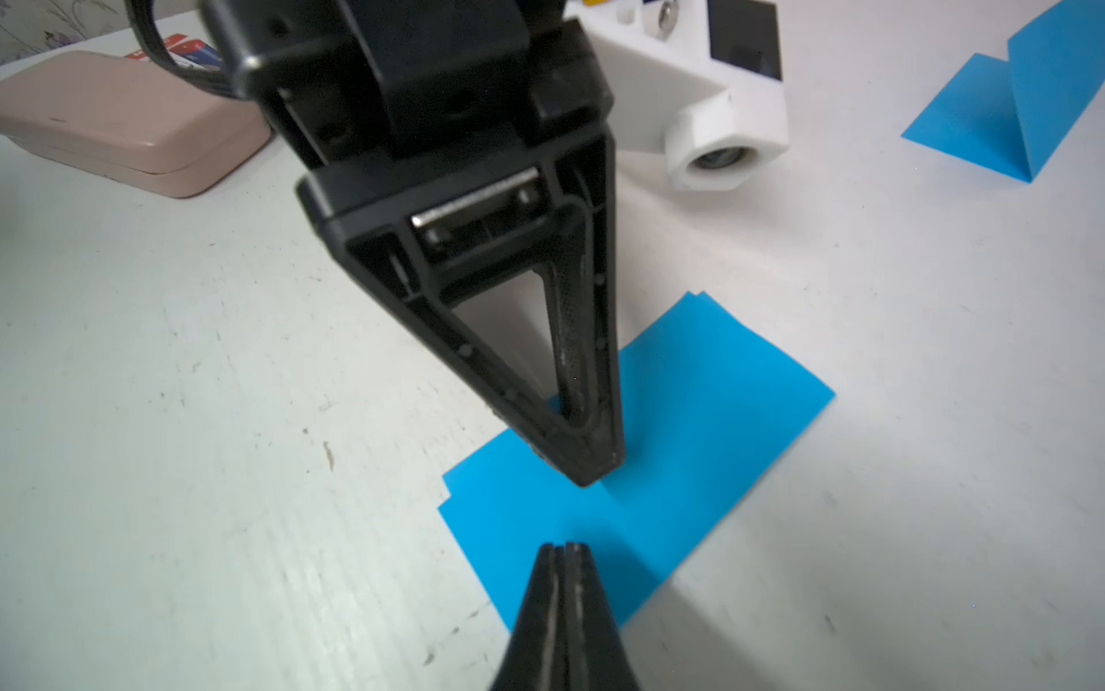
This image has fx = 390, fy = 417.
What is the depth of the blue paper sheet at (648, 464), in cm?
12.6
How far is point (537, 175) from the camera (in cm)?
8.4
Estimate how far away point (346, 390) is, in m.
0.142
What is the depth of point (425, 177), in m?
0.075
